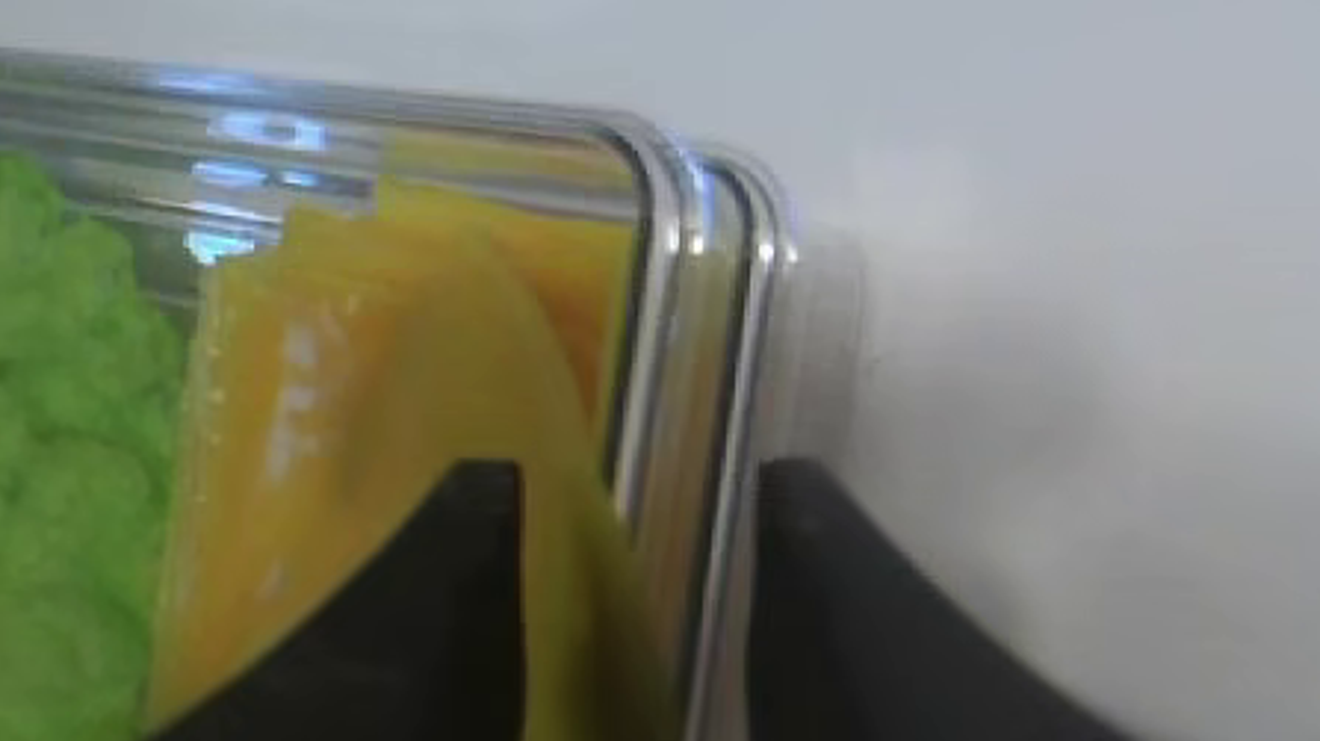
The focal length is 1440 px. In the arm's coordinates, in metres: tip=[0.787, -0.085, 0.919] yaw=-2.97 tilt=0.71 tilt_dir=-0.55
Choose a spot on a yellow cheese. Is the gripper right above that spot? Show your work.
Yellow cheese: pixel (382, 408)
Where the gripper would land: (942, 501)
Gap right in the picture ≈ -0.052 m
Gap up in the picture ≈ 0.012 m
Picture right, in the arm's axes = (cos(yaw), sin(yaw)) = (cos(-2.97), sin(-2.97)) = (-0.985, -0.171)
Picture up, in the arm's axes = (-sin(yaw), cos(yaw)) = (0.171, -0.985)
Move = gap right × picture right + gap up × picture up = -0.052 × (-0.985, -0.171) + 0.012 × (0.171, -0.985) = (0.053, -0.003) m
New position = tip + move = (0.787, -0.085) + (0.053, -0.003) = (0.840, -0.088) m
Distance to move = √(0.053² + (-0.003)²) = 0.053 m
Lined up (within 0.02 m)? 0.053 ≥ 0.02, so no
